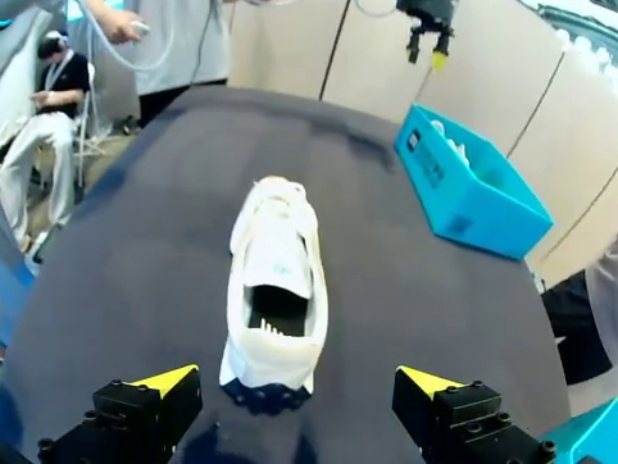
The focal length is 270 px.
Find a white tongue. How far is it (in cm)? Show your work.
Pixel: (276, 262)
Edge pixels: (248, 251), (308, 264)
Apparent size = sqrt((308 - 248)^2 + (264 - 251)^2) = 61 px
Actual size ≈ 5.4 cm
Distance from the camera = focal length * actual size / apparent size = 270 * 5.4 / 61 = 23.9 cm
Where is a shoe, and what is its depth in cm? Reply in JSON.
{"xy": [287, 354], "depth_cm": 17.0}
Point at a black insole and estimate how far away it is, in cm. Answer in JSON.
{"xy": [276, 306], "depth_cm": 27.3}
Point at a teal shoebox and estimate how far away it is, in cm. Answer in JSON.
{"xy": [481, 204], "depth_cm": 39.0}
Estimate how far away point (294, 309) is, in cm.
27.4
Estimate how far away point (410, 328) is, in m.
0.333
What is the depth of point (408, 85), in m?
1.358
